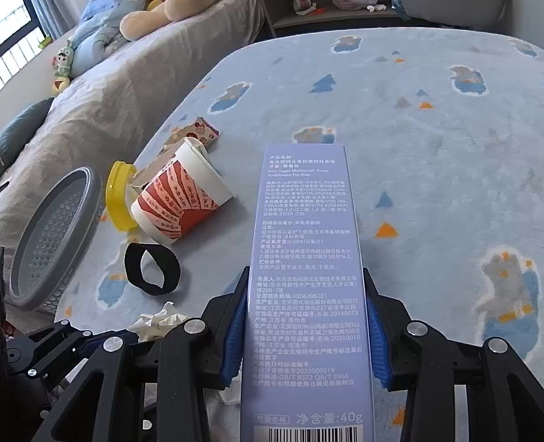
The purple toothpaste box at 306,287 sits 100 mm from the camera.
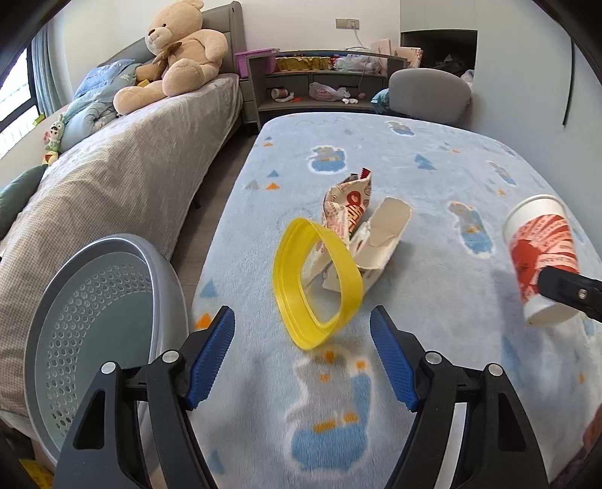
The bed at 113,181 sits 415 mm from the camera.
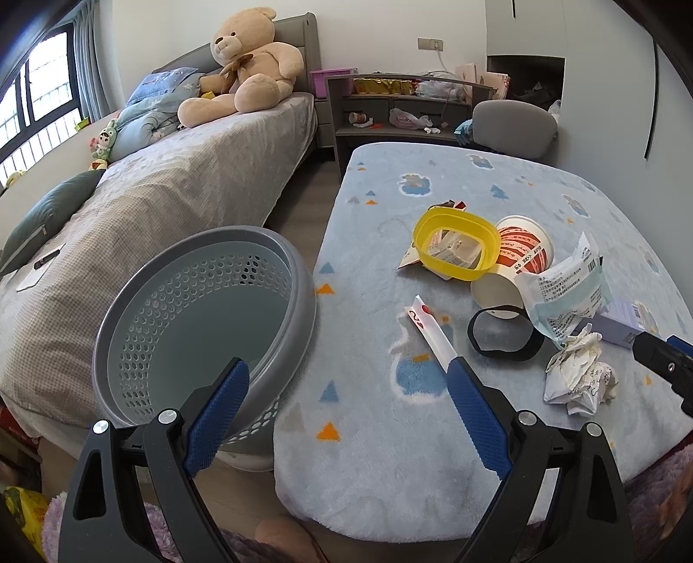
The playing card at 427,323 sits 209 mm from the camera.
